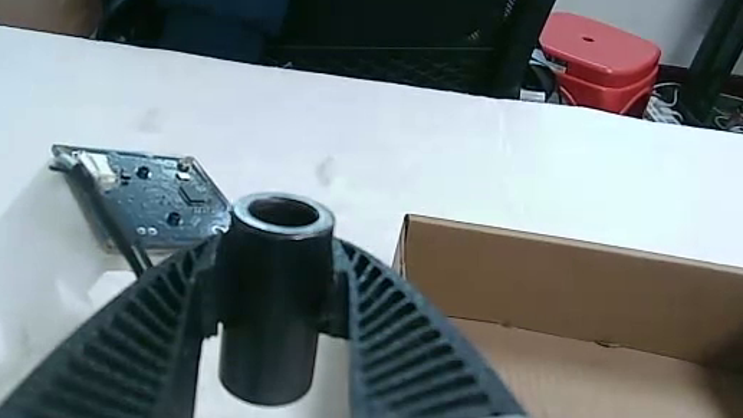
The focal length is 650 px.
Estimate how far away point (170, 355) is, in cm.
9.6
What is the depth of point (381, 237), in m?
0.36
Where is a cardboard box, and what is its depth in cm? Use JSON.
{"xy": [572, 312], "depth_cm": 29.5}
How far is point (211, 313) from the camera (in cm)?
12.1
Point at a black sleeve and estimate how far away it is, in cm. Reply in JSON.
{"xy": [273, 296], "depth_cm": 11.8}
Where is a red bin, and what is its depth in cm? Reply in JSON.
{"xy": [597, 63], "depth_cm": 181.1}
